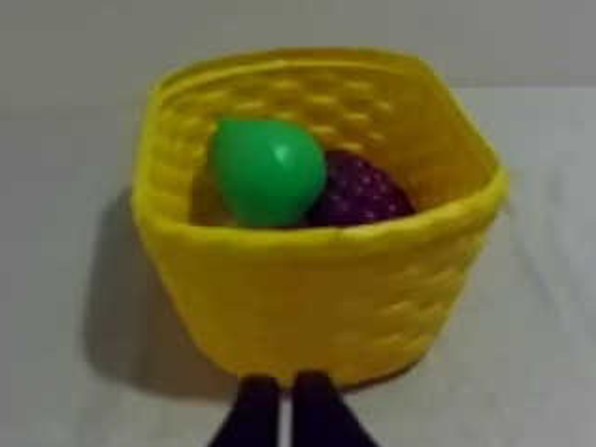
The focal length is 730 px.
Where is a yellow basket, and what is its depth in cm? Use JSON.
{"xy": [300, 298], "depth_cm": 33.0}
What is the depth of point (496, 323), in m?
0.412
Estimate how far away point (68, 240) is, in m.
0.522
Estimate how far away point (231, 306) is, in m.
0.342
